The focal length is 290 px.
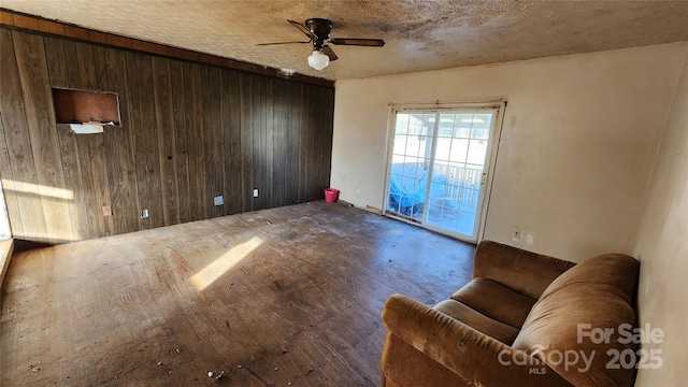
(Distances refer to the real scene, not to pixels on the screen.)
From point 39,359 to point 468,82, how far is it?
15.6 ft

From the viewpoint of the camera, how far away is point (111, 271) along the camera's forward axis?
109 inches

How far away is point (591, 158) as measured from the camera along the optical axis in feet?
9.64

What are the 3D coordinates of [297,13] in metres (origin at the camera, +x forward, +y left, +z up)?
(2.38, 0.39, 1.49)

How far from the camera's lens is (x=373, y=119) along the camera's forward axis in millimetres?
5043

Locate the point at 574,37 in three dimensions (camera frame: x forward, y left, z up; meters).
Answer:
(2.52, -2.02, 1.37)

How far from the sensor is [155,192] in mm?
3879

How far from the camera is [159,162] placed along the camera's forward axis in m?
3.85

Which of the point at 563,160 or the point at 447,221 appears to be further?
the point at 447,221

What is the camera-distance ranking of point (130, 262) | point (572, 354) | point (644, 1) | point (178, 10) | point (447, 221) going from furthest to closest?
point (447, 221) > point (130, 262) > point (178, 10) > point (644, 1) > point (572, 354)

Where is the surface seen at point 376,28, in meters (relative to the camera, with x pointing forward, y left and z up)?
(2.62, -0.30, 1.50)

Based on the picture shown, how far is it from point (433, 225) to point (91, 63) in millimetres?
4745

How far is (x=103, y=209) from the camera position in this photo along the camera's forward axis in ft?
11.6

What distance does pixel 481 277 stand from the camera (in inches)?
84.7

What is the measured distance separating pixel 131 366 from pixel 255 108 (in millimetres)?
3779

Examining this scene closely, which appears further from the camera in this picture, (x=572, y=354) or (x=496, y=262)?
(x=496, y=262)

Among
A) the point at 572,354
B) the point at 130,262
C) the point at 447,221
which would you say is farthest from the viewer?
the point at 447,221

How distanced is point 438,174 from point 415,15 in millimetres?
2415

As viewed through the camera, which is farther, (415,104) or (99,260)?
(415,104)

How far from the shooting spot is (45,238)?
3.24 meters

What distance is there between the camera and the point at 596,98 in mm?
2867

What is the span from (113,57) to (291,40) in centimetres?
208

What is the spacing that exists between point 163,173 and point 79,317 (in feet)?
7.22
